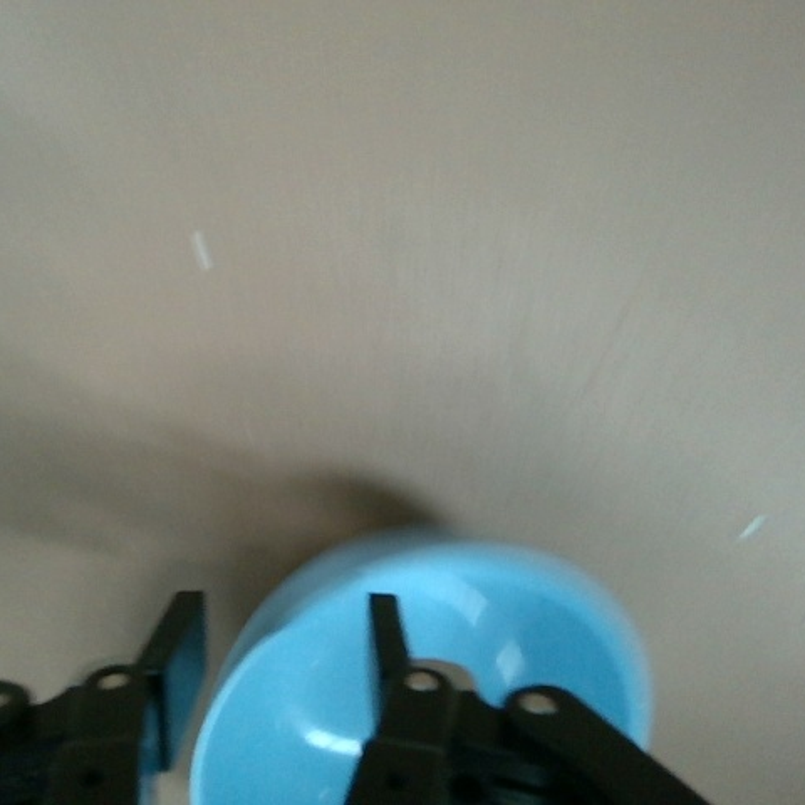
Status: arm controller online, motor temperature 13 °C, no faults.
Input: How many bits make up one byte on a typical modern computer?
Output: Eight bits
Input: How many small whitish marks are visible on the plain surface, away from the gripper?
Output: There are two small whitish marks.
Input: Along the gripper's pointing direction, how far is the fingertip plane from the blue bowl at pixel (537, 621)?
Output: 2.1 cm
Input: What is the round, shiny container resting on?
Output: A plain beige-grey surface
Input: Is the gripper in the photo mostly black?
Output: Yes, the gripper is mostly black.
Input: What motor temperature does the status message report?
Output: The motor temperature is 13 °C.
